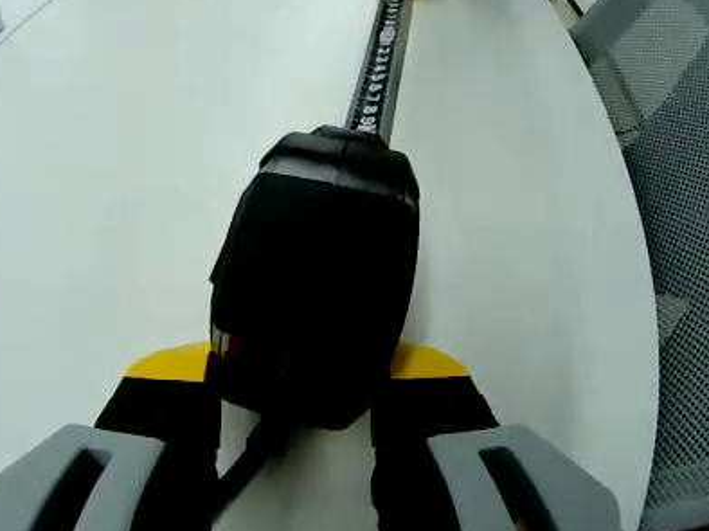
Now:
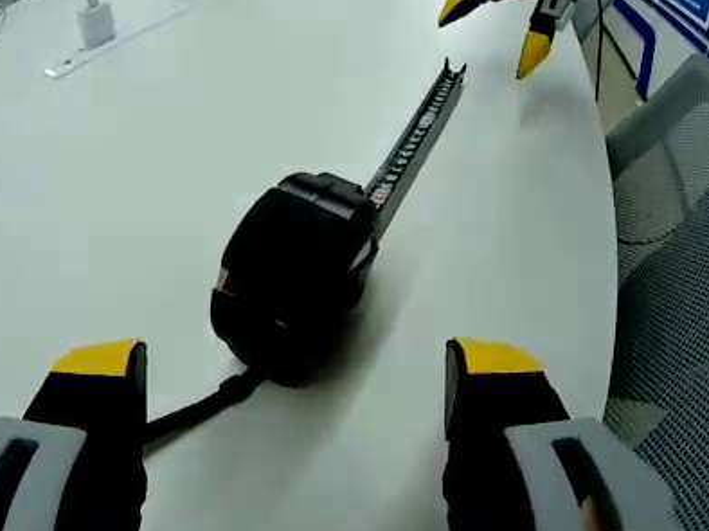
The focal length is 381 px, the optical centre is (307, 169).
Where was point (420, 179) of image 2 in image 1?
[400, 101]
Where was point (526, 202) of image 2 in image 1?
[521, 111]
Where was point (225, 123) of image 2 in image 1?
[147, 88]
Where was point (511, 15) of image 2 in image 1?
out of view
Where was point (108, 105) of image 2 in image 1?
[7, 105]
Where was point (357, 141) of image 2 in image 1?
[307, 81]
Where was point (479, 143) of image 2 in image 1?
[449, 53]
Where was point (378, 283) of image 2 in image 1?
hidden
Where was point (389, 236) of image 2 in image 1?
hidden
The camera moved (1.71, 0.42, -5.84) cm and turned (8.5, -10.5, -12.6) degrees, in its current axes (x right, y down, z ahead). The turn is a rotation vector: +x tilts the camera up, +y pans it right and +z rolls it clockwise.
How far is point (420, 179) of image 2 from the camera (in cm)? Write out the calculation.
In image 1: (400, 101)
Lens distortion: small
Without the rotation = (400, 101) rotated by (-8.5, 10.5, 12.6) degrees = (484, 186)
Shift in x = 484 − 420 = 64 px
Pixels from centre = 484 − 307 = 177 px
Depth = (focal length × move right − pixels from centre × move ahead) / shift = (381 × 1.71 − 177 × (-5.84)) / 64 = (651.51 − (-1033.68)) / 64 = 1685.19 / 64 = 26.3 cm
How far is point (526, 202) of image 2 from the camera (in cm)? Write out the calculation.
In image 1: (521, 111)
Lens distortion: too large to triangulate
Depth ≈ 25.3 cm
